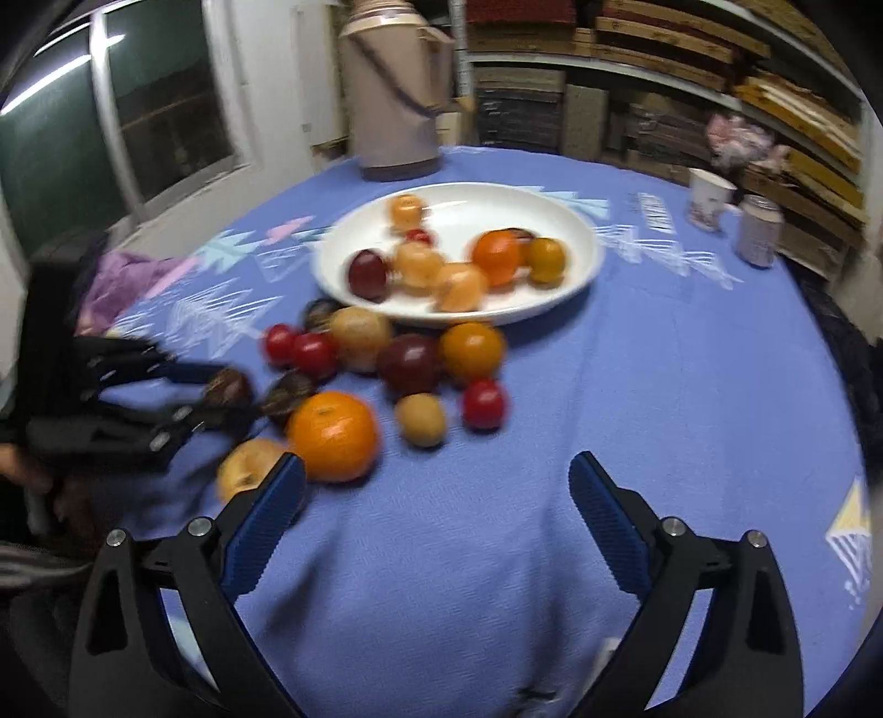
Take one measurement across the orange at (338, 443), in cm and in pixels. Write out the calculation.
Real span ≈ 4.6 cm
Edges: (314, 395), (356, 479)
Span in the image = √((356 − 314)² + (479 − 395)²) = 94 px
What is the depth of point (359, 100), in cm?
44.1
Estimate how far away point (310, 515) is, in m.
0.158
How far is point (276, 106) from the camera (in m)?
1.066
